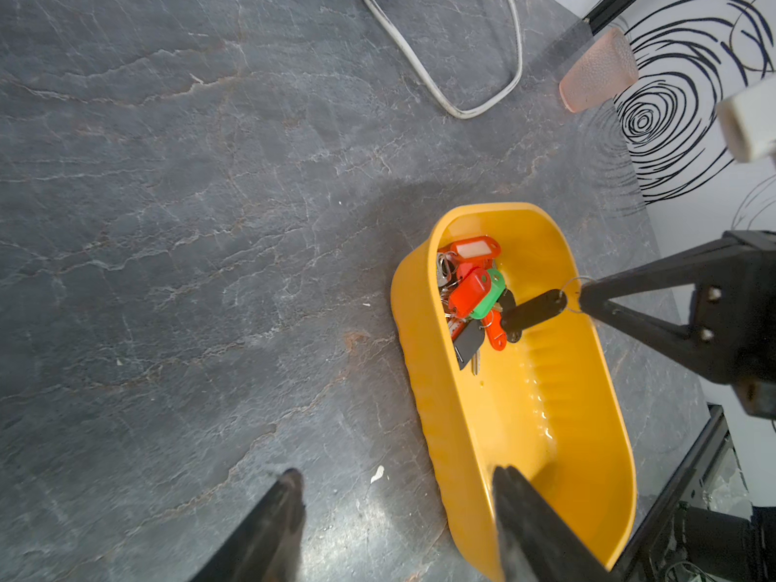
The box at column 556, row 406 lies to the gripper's right.
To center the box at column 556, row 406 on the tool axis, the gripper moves 142 mm to the right and 129 mm down.
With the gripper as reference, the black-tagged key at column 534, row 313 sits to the right.
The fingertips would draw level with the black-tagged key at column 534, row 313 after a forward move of 170 mm.
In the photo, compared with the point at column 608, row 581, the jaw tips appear higher.
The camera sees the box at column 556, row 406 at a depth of 295 mm.
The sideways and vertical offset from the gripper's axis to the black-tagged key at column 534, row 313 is 111 mm to the right and 45 mm down.
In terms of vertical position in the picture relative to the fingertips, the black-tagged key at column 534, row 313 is further up.
